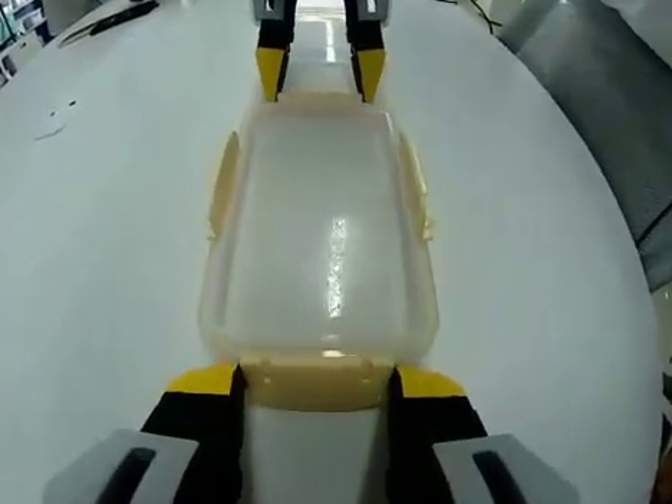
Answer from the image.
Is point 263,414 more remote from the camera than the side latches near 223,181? no
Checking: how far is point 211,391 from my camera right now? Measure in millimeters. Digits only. 85
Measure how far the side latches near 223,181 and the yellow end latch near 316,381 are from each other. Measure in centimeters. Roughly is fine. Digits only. 12
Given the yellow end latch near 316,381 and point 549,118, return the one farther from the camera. point 549,118
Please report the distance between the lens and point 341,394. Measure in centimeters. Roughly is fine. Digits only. 11
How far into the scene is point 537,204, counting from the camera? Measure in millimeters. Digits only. 176
